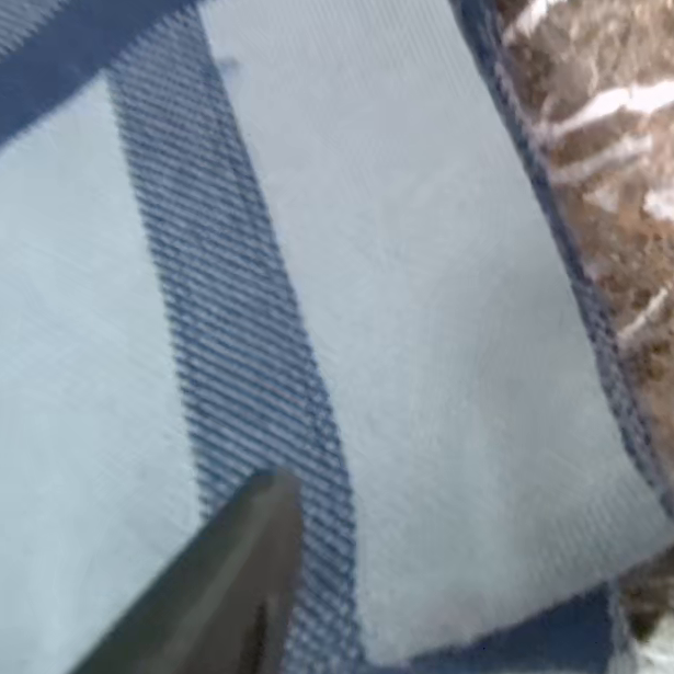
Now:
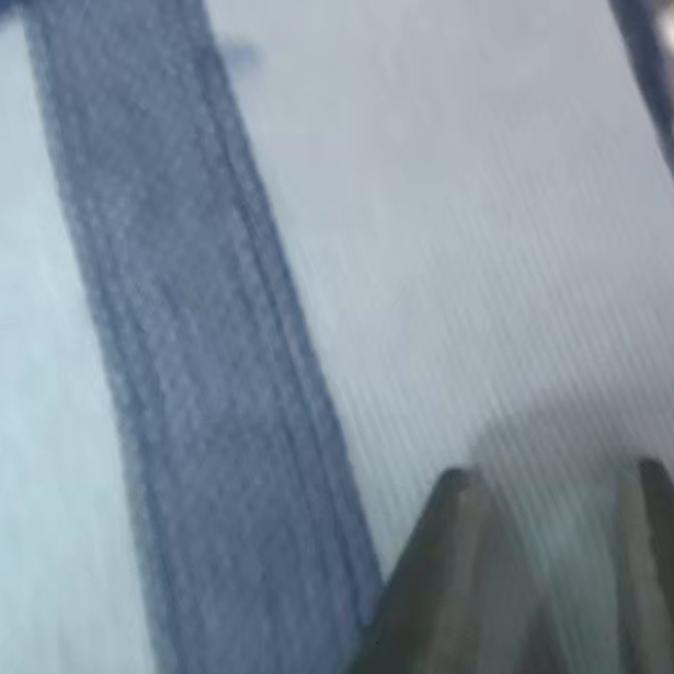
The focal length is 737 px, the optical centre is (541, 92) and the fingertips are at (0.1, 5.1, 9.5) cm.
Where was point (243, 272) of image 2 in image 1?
[236, 203]
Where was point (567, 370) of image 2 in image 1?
[431, 230]
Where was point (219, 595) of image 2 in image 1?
[232, 419]
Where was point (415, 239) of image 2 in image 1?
[334, 161]
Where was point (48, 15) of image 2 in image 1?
[120, 69]
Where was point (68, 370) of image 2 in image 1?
[139, 293]
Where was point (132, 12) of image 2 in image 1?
[168, 54]
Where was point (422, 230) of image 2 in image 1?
[338, 154]
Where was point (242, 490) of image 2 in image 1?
[242, 348]
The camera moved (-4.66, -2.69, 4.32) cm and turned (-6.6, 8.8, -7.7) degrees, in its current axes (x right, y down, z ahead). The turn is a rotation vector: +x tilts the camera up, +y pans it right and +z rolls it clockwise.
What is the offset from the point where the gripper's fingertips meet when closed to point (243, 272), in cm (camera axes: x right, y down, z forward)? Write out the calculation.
In image 1: (236, 203)
Lens distortion: small
Without the rotation = (236, 203) rotated by (6.6, -8.8, 7.7) degrees = (89, 70)
Shift in y = 70 - 272 = -202 px
Pixels from centre = 70 - 92 = -22 px
Depth = (focal length · move down - pixels from centre · move ahead) / shift = (737 · (-2.69) - (-22) · 4.32) / (-202) = (-1982.53 - (-95.04)) / (-202) = -1887.49 / (-202) = 9.3 cm
Right of the camera ≈ -3.8 cm
Down from the camera ≈ 2.1 cm
Offset = (right, down, depth) - fingertips = (-3.8, 2.1, 9.3) - (0.1, 5.1, 9.5) = (-3.9, -3.0, -0.2) cm
Between the fingers? no
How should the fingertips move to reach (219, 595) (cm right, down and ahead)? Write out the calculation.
In image 1: (232, 419)
Lens distortion: small
Without the rotation = (232, 419) rotated by (6.6, -8.8, 7.7) degrees = (67, 292)
Shift in y = 292 - 595 = -303 px
Pixels from centre = 292 - 92 = 200 px
Depth = (focal length · move down - pixels from centre · move ahead) / shift = (737 · (-2.69) - 200 · 4.32) / (-303) = (-1982.53 - 864) / (-303) = -2846.53 / (-303) = 9.4 cm
Right of the camera ≈ -4.1 cm
Down from the camera ≈ 6.0 cm
Offset = (right, down, depth) - fingertips = (-4.1, 6.0, 9.4) - (0.1, 5.1, 9.5) = (-4.2, 0.9, -0.1) cm
Between the fingers? maybe
